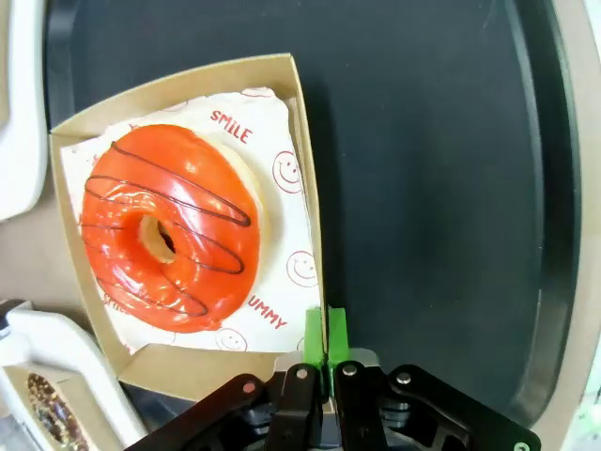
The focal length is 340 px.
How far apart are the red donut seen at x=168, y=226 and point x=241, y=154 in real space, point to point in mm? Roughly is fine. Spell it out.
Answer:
thirty-nine millimetres
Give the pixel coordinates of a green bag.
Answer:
green bag not visible
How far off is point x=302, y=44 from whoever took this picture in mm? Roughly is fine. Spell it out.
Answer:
one hundred thirty-three millimetres
